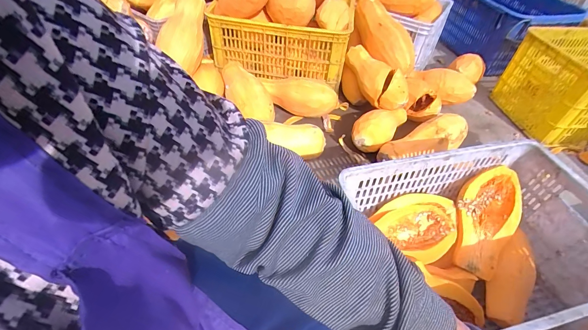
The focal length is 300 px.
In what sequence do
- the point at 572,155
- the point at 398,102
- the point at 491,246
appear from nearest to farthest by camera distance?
the point at 491,246, the point at 398,102, the point at 572,155

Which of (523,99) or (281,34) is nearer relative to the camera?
(281,34)

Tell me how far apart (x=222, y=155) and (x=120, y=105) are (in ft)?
0.21

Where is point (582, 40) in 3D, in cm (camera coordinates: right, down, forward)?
(125.8, -54.5, 130.1)

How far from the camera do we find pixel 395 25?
1125 mm

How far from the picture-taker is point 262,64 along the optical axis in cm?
117.6

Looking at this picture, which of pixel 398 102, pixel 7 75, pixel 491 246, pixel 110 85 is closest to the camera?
pixel 7 75

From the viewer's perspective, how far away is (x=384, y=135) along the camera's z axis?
0.99m

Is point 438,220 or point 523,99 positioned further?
point 523,99

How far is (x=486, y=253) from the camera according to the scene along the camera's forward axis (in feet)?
2.27

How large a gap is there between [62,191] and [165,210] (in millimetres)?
73

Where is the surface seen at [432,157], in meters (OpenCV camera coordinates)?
(0.313, -0.018, 0.674)

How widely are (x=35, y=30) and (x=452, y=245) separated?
2.576ft

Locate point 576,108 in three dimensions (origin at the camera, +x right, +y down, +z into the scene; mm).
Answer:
(1010, -203, 1065)

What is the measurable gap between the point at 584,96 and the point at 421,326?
49.73 inches

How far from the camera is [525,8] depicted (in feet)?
4.65

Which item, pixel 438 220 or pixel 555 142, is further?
pixel 555 142

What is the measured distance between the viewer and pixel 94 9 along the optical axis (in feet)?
0.50

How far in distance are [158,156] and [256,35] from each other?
1026 mm

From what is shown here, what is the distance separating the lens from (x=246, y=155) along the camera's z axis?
21.1cm

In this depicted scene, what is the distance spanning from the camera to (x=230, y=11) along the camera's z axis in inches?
41.12

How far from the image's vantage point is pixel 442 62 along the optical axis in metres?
1.61

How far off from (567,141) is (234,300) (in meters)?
1.46
